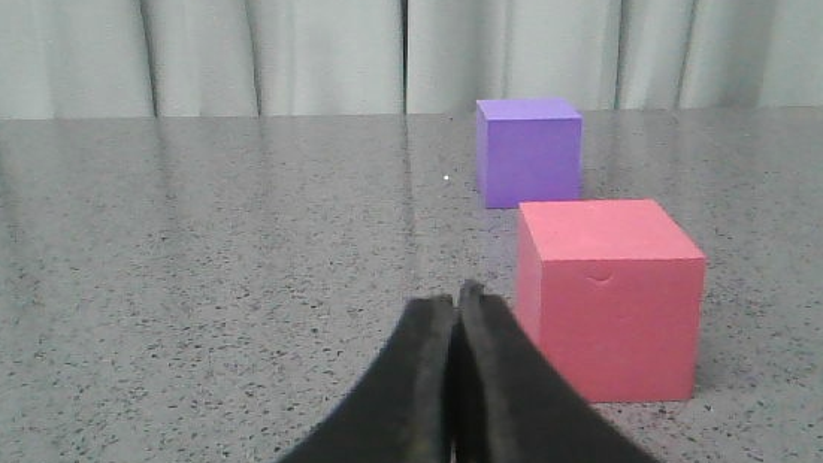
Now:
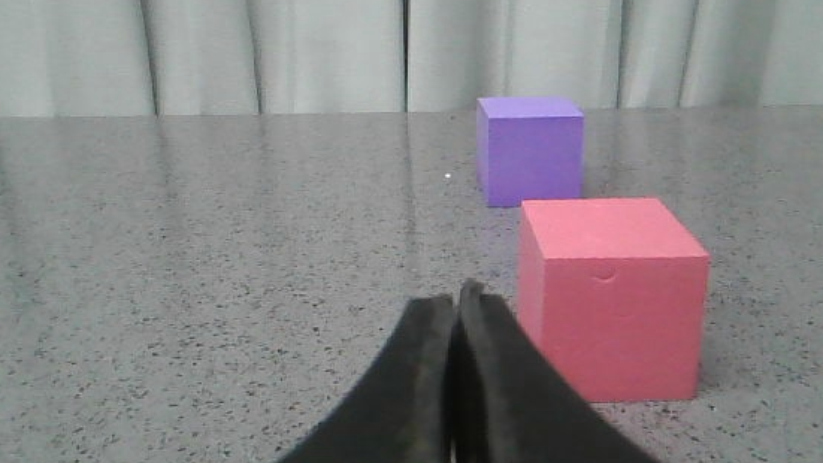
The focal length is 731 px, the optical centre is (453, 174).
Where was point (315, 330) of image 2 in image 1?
[314, 332]
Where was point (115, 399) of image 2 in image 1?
[115, 400]
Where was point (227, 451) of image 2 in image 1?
[226, 452]
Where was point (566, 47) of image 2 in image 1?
[565, 48]
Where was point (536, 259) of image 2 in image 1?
[534, 260]
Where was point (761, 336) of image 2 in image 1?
[757, 337]
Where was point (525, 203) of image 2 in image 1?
[522, 205]
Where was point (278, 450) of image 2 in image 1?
[277, 450]
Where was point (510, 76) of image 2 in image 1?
[508, 78]
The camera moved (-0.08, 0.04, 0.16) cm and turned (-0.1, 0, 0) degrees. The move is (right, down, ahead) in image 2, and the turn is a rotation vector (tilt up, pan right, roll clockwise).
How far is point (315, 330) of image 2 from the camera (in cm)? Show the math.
In image 1: (314, 332)
Lens distortion: small
With the camera's turn undone = (314, 332) rotated by (0.1, 0, 0) degrees = (314, 331)
Shift in x = 314 - 315 = -1 px, too small to triangulate
Depth by eye ≈ 33.0 cm
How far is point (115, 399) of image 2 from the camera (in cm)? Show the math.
In image 1: (115, 400)
Lens distortion: small
With the camera's turn undone = (115, 400) rotated by (0.1, 0, 0) degrees = (115, 399)
Shift in x = 115 - 115 = 0 px, too small to triangulate
Depth by eye ≈ 28.5 cm
